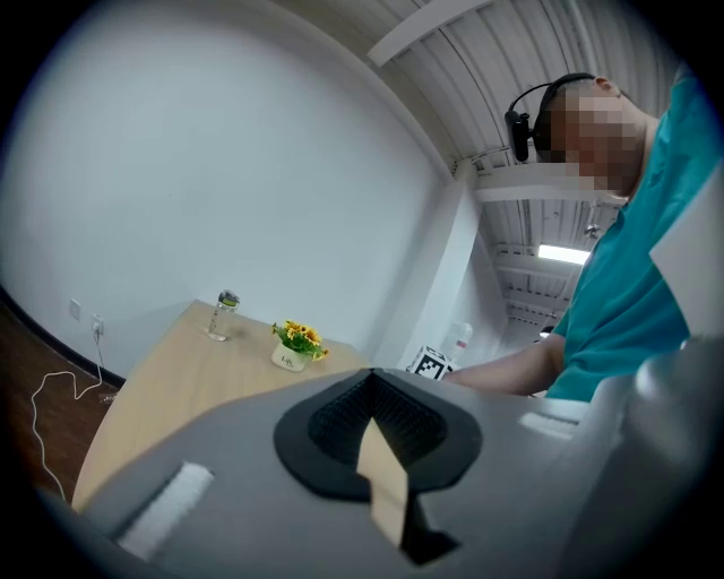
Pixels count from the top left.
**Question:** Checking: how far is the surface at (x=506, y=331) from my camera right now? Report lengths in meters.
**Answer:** Approx. 4.06 m

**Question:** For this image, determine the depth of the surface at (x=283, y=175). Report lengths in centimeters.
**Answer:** Approx. 76 cm

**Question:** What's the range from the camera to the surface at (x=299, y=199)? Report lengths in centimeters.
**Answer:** Approx. 83 cm

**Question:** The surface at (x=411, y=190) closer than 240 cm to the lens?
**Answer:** Yes

